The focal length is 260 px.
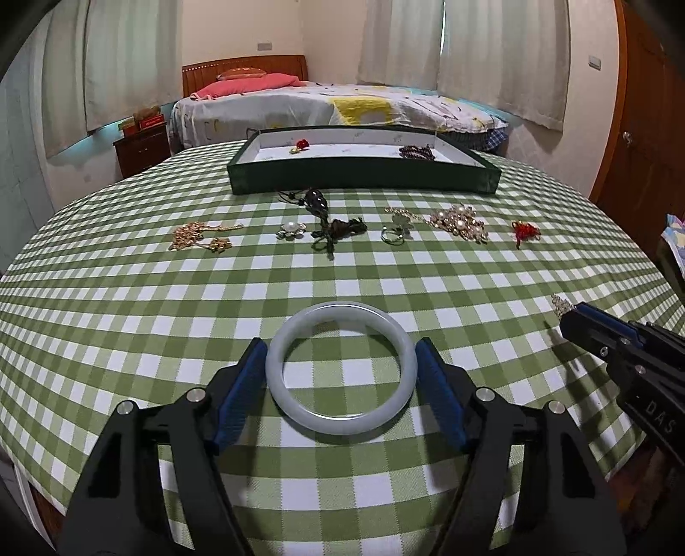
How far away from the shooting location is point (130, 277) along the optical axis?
0.16 m

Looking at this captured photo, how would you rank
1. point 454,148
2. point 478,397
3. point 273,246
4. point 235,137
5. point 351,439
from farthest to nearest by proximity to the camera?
1. point 235,137
2. point 454,148
3. point 273,246
4. point 351,439
5. point 478,397

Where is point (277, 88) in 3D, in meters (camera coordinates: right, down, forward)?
(-0.551, -1.596, 1.773)

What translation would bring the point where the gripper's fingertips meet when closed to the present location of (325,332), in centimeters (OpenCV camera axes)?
(-0.9, -0.5, 0.9)

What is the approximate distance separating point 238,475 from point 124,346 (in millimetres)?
108

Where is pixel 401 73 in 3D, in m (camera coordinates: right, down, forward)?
(0.453, -1.569, 1.555)

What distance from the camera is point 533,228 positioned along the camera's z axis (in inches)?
8.98

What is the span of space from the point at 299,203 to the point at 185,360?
0.18 m

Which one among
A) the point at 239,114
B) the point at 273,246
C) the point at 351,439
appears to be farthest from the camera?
the point at 239,114

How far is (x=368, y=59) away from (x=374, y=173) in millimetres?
2243

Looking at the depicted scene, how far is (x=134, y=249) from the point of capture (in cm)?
19.3

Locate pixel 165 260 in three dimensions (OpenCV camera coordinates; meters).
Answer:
(-0.145, -0.013, 0.181)

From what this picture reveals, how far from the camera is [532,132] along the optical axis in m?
1.19

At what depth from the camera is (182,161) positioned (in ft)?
1.50

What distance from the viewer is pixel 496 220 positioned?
0.25m

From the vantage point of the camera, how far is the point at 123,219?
0.780 feet

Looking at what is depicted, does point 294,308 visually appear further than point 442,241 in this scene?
No

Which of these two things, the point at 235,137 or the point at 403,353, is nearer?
the point at 403,353

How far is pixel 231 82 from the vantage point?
157.2 cm

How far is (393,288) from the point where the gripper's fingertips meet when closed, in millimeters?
55

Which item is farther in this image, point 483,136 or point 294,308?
point 483,136

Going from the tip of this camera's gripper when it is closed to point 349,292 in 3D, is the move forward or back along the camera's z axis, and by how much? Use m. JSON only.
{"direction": "forward", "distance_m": 0.032}

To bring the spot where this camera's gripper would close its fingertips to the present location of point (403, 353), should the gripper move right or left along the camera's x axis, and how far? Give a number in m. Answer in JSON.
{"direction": "right", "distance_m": 0.029}

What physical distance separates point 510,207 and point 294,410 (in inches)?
13.00

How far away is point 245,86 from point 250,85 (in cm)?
4.3

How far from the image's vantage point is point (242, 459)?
86 mm

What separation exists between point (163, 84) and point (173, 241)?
2.42 m
